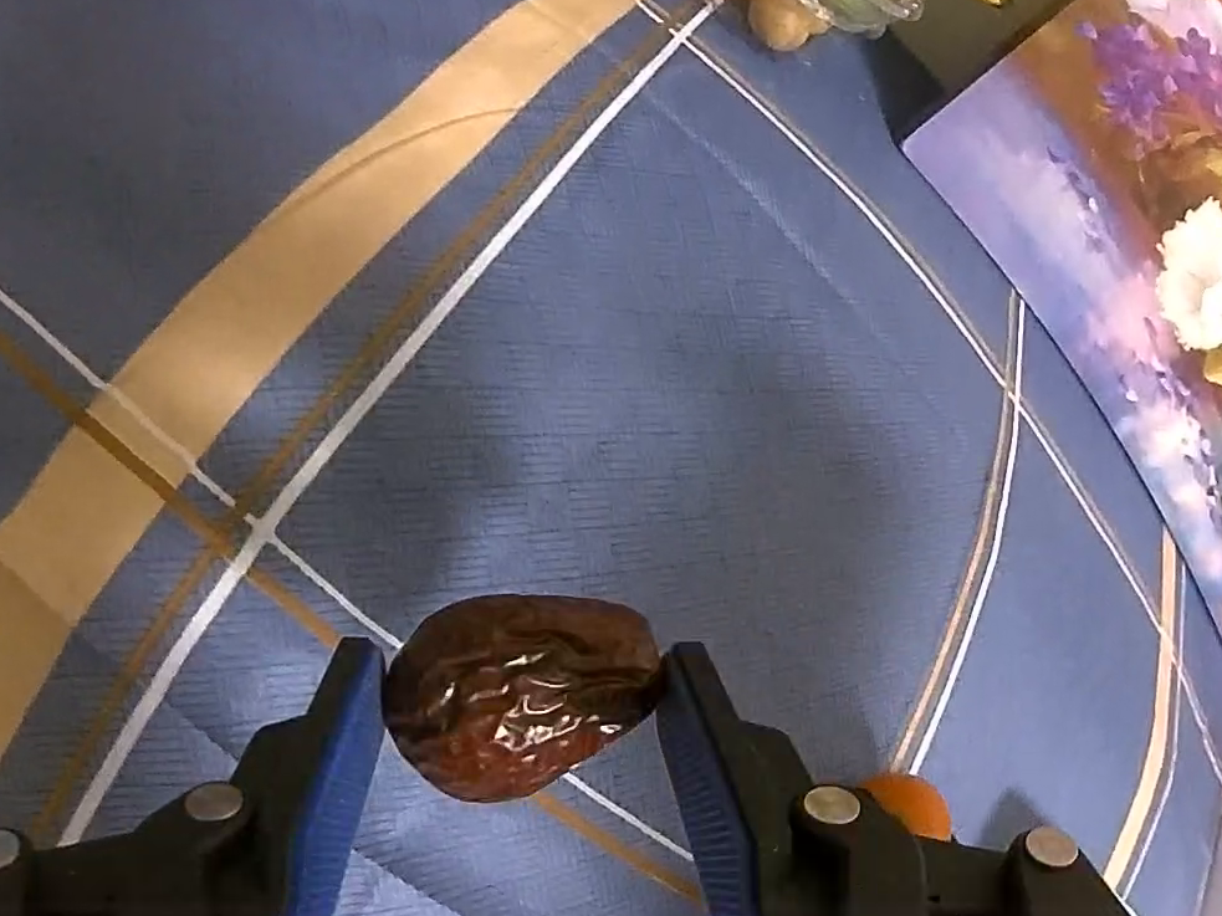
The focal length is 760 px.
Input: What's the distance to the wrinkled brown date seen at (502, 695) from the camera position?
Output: about 10.7 centimetres
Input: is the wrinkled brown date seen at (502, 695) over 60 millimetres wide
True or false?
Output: false
